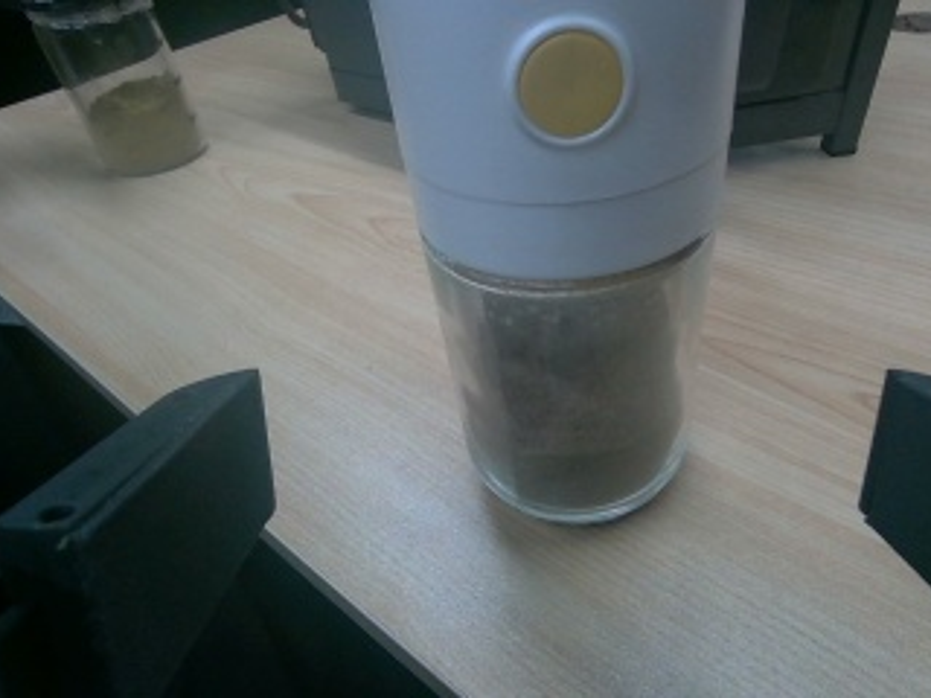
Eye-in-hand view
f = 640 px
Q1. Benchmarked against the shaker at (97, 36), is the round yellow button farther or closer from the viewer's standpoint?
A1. closer

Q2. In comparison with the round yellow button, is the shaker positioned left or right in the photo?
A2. left

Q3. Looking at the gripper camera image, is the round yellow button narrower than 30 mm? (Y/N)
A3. Y

